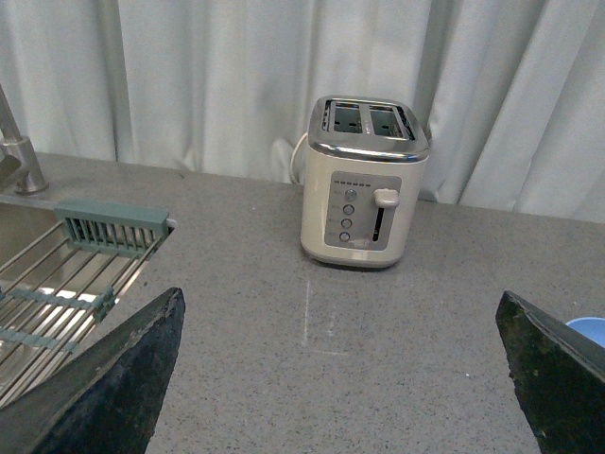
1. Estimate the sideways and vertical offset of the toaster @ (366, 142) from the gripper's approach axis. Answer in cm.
Shift 6.7cm right and 6.5cm down.
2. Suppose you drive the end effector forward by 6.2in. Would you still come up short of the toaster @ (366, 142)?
Yes
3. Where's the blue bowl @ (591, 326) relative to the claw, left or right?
Right, I think.
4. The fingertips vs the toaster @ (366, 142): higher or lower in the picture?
In the picture, the fingertips appear lower than the toaster @ (366, 142).
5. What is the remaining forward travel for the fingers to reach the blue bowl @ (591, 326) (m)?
About 0.222m.
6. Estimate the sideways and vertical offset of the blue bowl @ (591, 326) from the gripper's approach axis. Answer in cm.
It's 30.5cm right and 22.6cm down.
